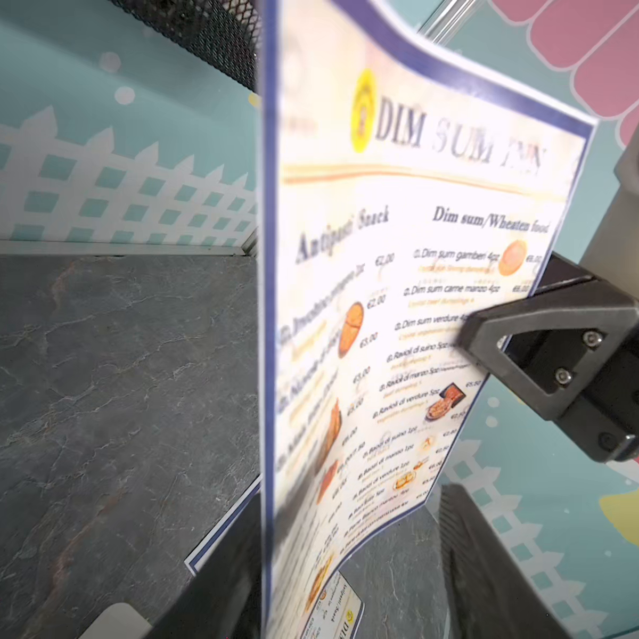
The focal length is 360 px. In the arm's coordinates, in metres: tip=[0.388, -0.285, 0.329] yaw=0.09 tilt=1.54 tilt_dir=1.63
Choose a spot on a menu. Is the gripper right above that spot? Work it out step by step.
Menu: at (391, 333)
Going straight down, the gripper lands at: (307, 542)
Gap right in the image ≈ -0.006 m (measured parallel to the ground, though from here the point appears right of the landing spot)
Gap up in the image ≈ 0.046 m
Image right, in the arm's axes = (cos(yaw), sin(yaw)) = (cos(0.09), sin(0.09)) = (0.996, 0.090)
Image up, in the arm's axes = (-sin(yaw), cos(yaw)) = (-0.090, 0.996)
Move = gap right * image right + gap up * image up = -0.006 * (0.996, 0.090) + 0.046 * (-0.090, 0.996) = (-0.010, 0.045) m
Goal = tip + move = (0.388, -0.285) + (-0.010, 0.045) = (0.378, -0.240) m
Distance to move = sqrt((-0.010)^2 + 0.045^2) = 0.046 m
Lined up (within 0.02 m)? 0.046 >= 0.02, so no
